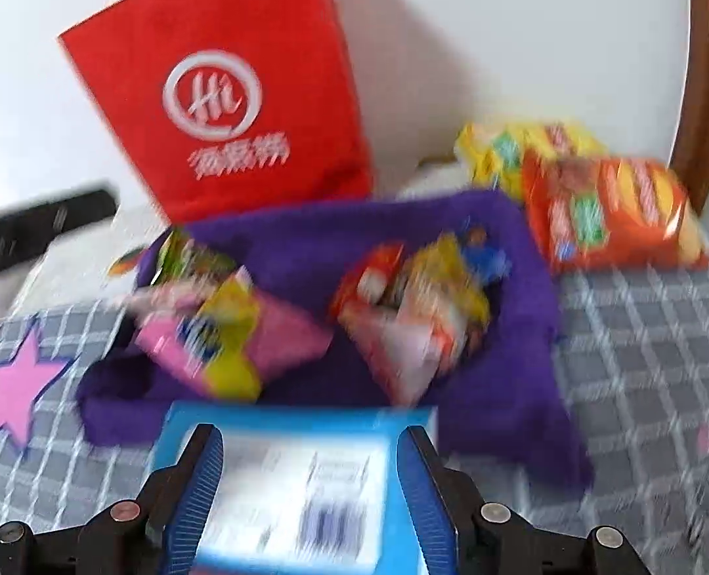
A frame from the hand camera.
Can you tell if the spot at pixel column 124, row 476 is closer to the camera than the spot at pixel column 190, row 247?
Yes

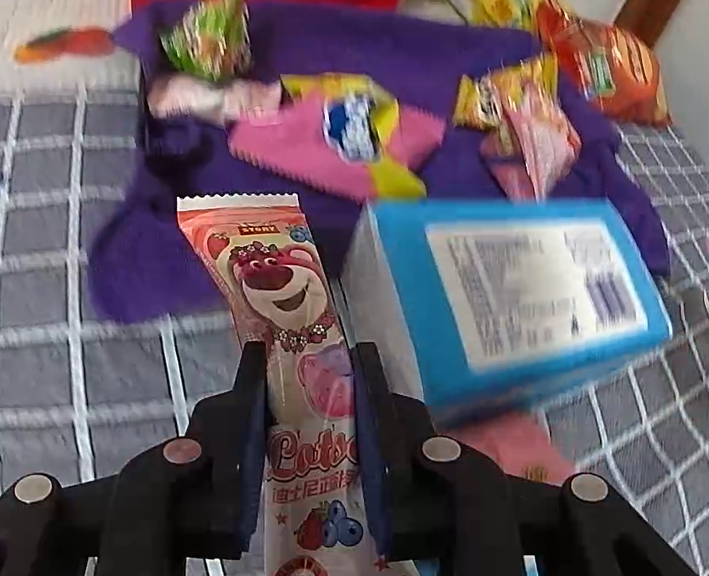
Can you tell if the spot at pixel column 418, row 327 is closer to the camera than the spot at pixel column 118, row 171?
Yes

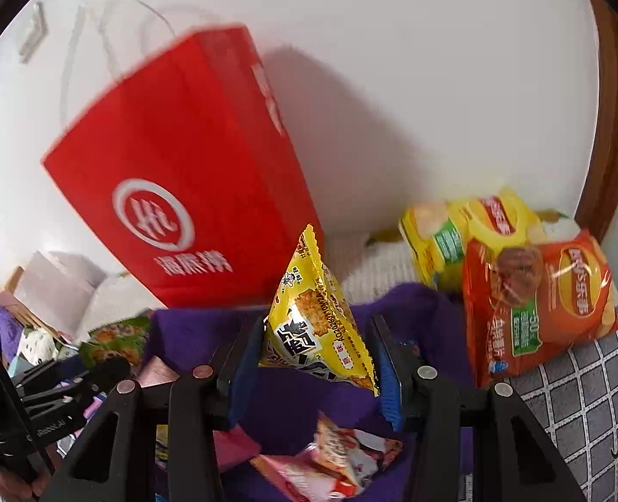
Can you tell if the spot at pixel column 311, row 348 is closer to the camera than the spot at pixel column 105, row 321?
Yes

